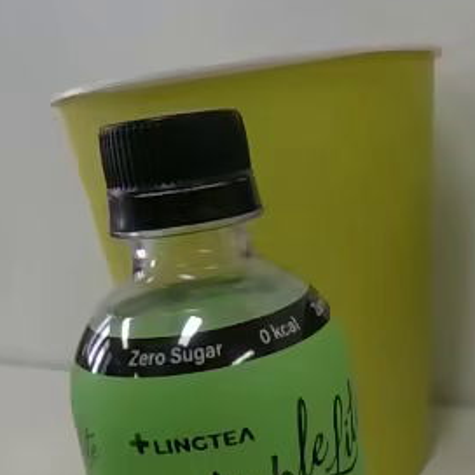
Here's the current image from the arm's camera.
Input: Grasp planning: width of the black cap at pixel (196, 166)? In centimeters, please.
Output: 2.8
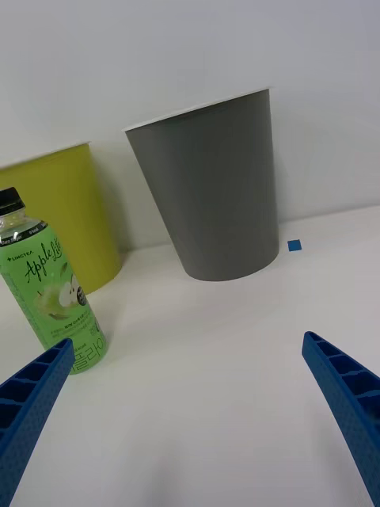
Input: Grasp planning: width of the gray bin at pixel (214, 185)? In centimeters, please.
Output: 16.1
